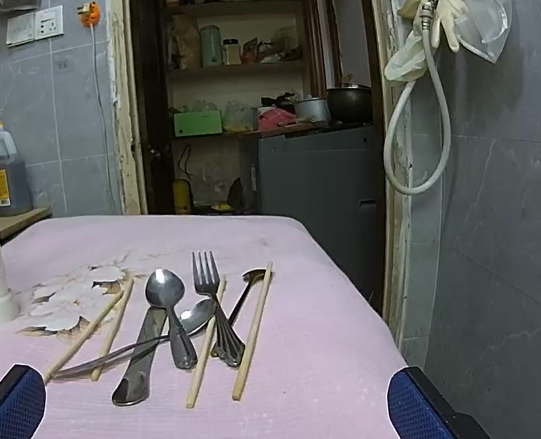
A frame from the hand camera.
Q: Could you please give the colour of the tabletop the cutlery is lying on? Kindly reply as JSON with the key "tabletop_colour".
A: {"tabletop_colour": "pink"}
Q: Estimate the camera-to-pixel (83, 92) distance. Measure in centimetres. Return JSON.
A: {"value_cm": 94.5}
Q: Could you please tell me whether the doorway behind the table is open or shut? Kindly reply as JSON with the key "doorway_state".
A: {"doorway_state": "open"}
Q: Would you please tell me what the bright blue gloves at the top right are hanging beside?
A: The gloves are actually a pale cream-white, and they are hanging beside a hose.
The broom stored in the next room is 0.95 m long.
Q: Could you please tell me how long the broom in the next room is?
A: 0.95 m long.
